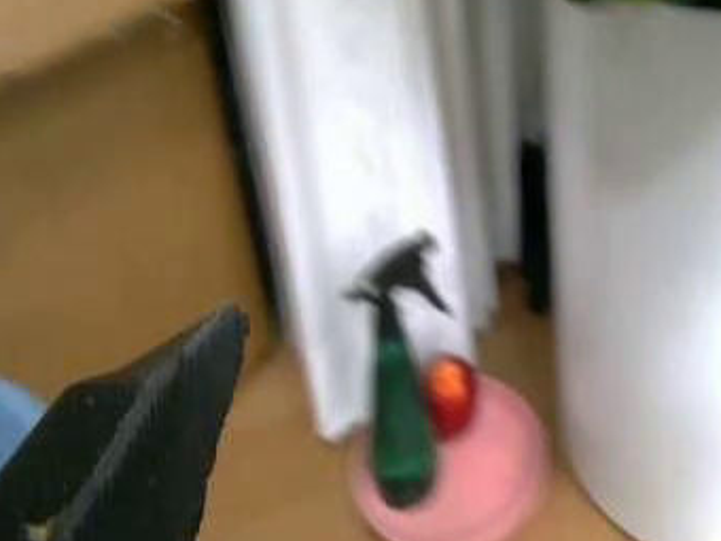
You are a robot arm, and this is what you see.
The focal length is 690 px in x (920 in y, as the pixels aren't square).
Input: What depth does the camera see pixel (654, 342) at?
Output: 54.8 cm.
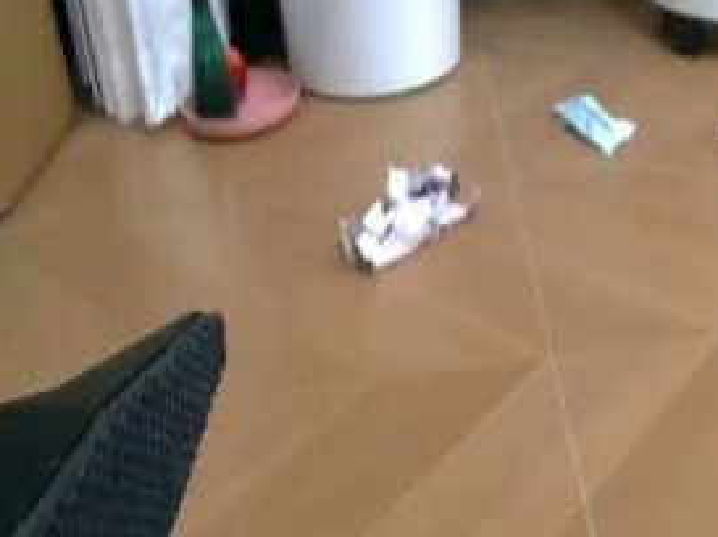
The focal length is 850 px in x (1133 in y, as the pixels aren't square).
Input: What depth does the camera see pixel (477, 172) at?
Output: 135.4 cm.
